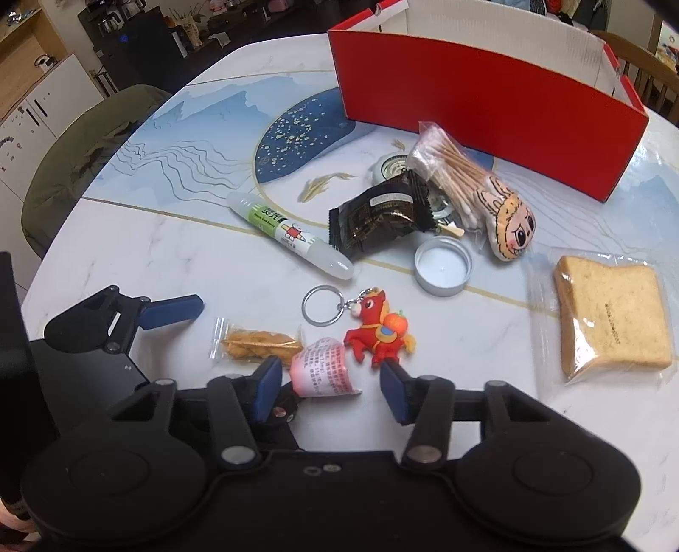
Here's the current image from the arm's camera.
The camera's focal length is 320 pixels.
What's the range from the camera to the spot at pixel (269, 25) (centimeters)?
259.0 cm

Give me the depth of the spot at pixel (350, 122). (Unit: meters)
0.306 m

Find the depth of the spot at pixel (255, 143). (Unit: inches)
12.6 in

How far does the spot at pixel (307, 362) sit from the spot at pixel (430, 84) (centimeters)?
24.0 cm

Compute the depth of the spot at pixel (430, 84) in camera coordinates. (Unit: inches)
8.6 in

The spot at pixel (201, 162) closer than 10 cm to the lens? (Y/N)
N

